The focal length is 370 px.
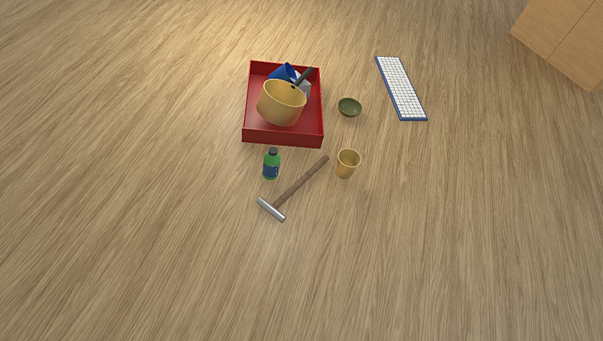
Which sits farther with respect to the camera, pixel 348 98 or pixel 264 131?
pixel 348 98

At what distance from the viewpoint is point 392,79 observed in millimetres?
1712

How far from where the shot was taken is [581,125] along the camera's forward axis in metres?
1.742

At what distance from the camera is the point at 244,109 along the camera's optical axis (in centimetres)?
137.0

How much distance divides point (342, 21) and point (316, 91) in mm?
633

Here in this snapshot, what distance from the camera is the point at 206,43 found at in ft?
5.555

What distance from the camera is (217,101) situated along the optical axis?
1.476 meters

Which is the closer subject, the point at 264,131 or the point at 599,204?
the point at 264,131

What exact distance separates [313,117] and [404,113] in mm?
404

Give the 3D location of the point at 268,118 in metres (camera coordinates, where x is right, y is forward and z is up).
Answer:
(-0.121, 1.336, 0.188)

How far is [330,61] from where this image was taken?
1.752m

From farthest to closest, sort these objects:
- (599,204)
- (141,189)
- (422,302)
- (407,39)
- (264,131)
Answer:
(407,39) → (599,204) → (264,131) → (141,189) → (422,302)

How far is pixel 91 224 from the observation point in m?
1.091

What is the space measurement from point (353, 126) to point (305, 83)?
26.3 cm

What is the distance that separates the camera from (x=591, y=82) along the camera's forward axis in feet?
6.202

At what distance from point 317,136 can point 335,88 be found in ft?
1.272

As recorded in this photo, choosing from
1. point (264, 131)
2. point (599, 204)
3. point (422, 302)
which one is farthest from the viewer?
point (599, 204)

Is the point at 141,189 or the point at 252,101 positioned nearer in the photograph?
the point at 141,189

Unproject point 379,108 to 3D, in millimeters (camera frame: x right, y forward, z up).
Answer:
(340, 1600, 272)

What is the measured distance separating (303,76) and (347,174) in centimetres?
45.5

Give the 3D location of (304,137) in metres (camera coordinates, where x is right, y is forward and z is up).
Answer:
(0.012, 1.352, 0.122)

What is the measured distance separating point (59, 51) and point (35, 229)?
2.757 feet

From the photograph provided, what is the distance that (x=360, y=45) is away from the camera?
187.1cm
